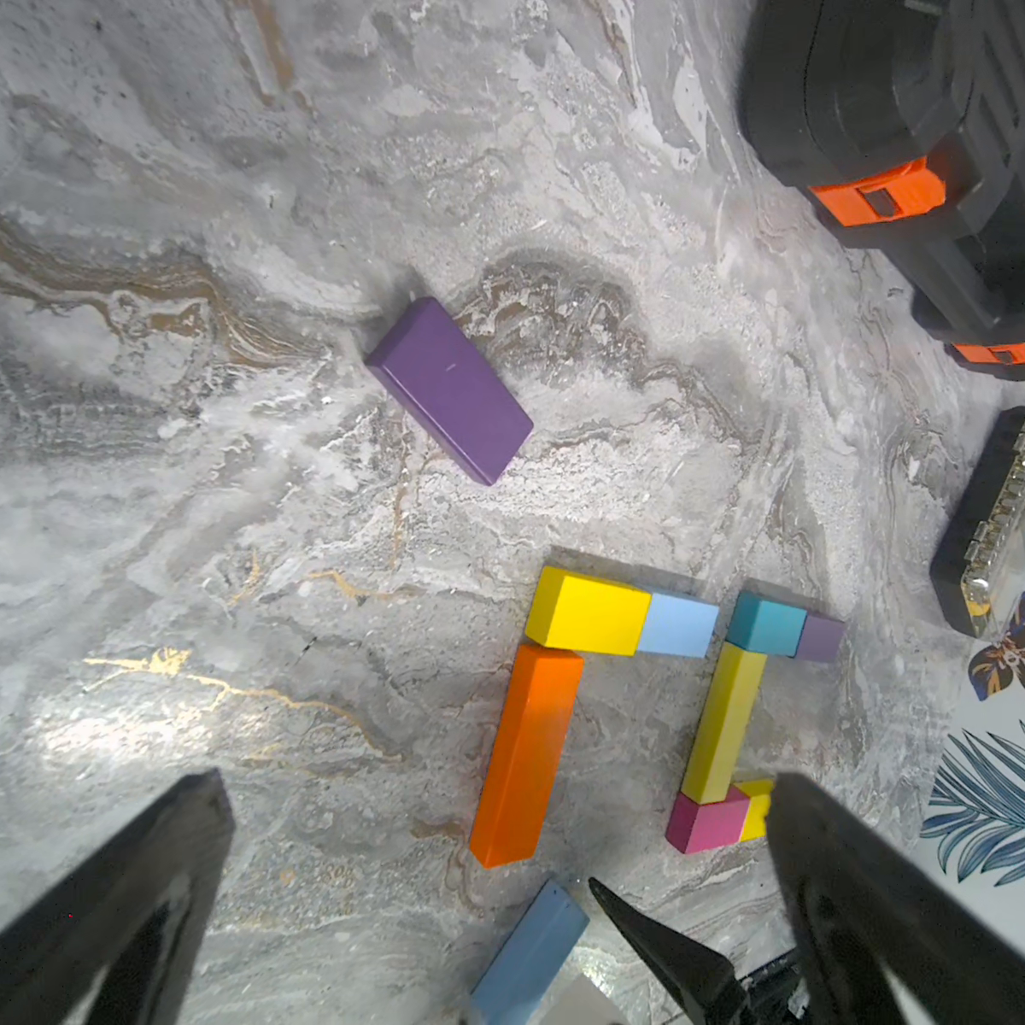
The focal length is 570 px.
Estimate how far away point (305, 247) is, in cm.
17.4
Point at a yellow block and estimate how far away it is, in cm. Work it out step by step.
Position in the image: (587, 613)
Opposite edges: (579, 651), (597, 578)
Size in the image = sqrt((597 - 579)^2 + (651 - 578)^2) = 75 px
True size: about 3.1 cm
Depth = focal length * true size / size in the image = 570 * 3.1 / 75 = 23.6 cm
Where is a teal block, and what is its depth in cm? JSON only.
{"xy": [769, 624], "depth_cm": 34.3}
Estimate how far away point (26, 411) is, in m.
0.14
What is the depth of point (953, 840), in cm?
67.3
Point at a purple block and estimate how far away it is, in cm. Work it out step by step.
Position in the image: (444, 382)
Opposite edges: (395, 326), (514, 455)
Size in the image = sqrt((514 - 395)^2 + (455 - 326)^2) = 176 px
True size: about 6.1 cm
Depth = focal length * true size / size in the image = 570 * 6.1 / 176 = 19.8 cm
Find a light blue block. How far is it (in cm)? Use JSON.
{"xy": [547, 934], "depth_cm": 28.1}
